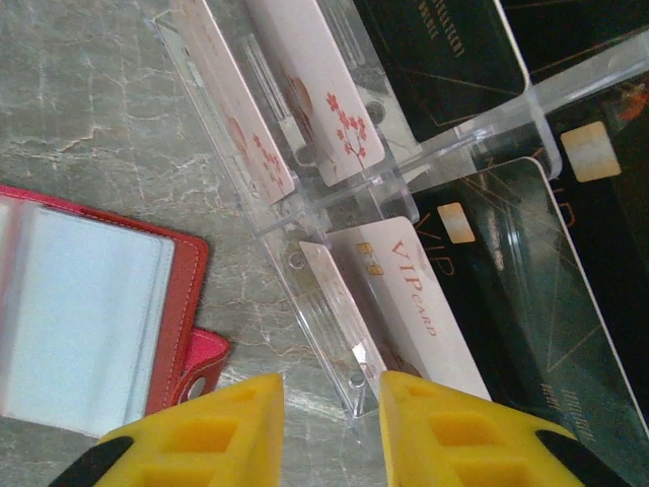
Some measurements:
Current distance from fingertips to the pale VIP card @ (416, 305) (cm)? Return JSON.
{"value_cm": 3.6}

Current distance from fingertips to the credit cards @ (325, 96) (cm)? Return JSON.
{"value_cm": 7.7}

